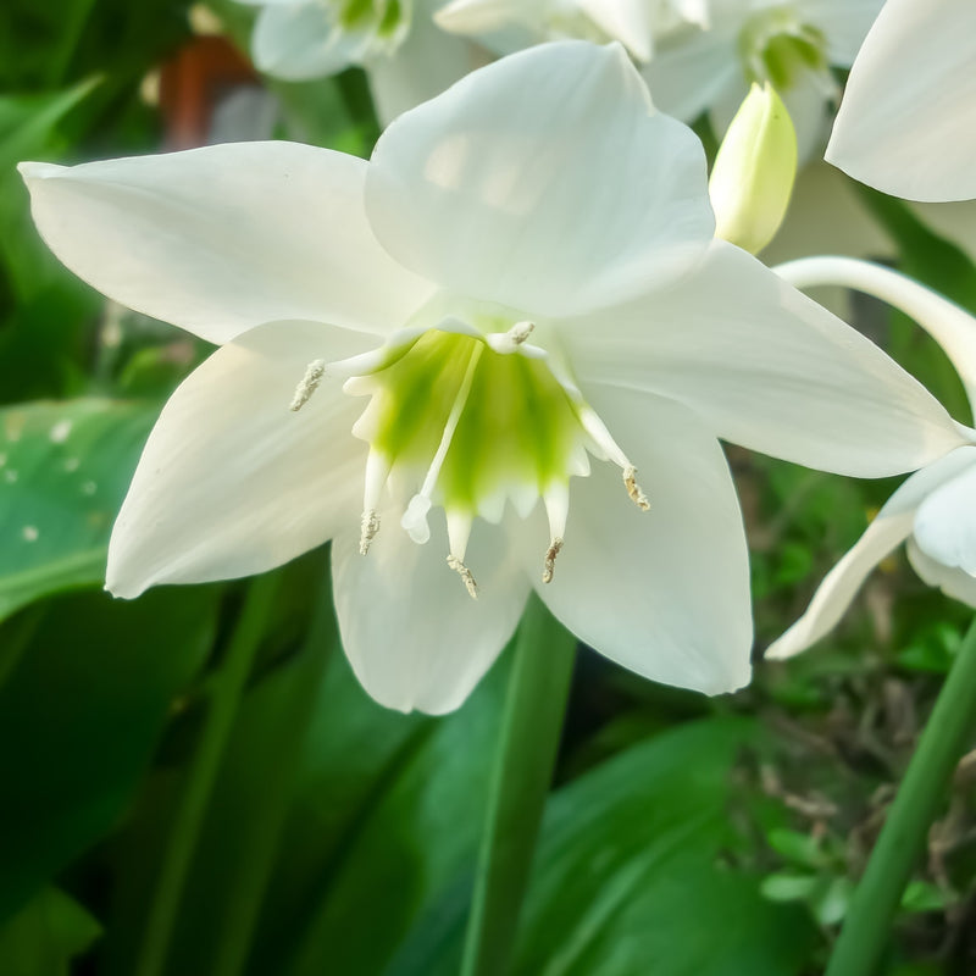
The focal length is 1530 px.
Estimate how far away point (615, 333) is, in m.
0.132
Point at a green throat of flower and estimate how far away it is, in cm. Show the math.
Pixel: (470, 432)
Edges: (304, 378), (645, 498)
Apparent span = sqrt((645 - 304)**2 + (498 - 378)**2) = 361 px
Real span ~ 3.4 cm
Depth = focal length * real span / apparent span = 1530 * 3.4 / 361 = 14.4 cm
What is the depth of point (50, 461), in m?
0.178
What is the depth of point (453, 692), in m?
0.148
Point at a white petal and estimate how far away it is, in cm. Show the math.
Pixel: (226, 238)
Edges: (32, 205), (427, 286)
Apparent span = sqrt((427 - 32)**2 + (286 - 205)**2) = 403 px
Real span ~ 3.3 cm
Depth = focal length * real span / apparent span = 1530 * 3.3 / 403 = 12.5 cm
